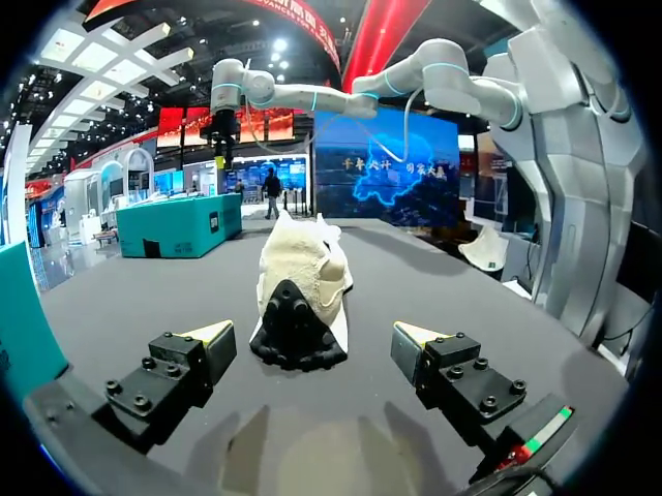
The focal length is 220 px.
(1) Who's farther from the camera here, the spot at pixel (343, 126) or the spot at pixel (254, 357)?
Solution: The spot at pixel (343, 126).
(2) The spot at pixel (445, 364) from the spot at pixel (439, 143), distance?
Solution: Approx. 112.8 in.
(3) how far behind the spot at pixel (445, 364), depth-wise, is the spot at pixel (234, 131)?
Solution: Approx. 19.4 in.
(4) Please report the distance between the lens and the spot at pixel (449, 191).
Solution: Approx. 95.4 in.
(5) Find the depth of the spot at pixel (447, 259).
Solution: Approx. 17.4 in.
